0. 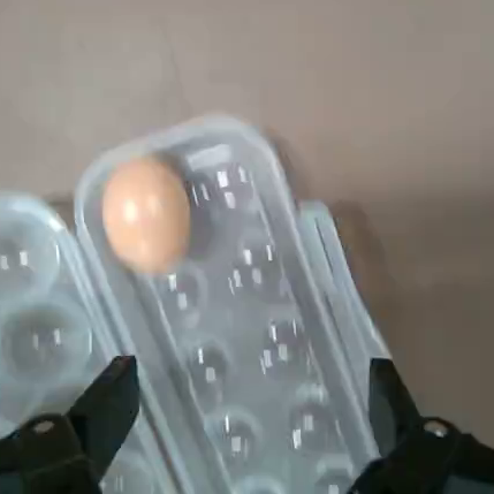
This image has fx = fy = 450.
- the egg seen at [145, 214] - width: 1.7 in
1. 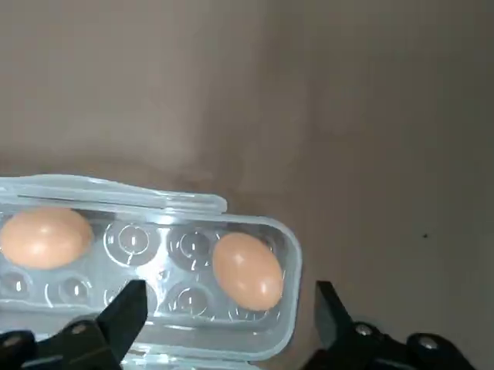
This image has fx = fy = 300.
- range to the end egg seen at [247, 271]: 7.6 in
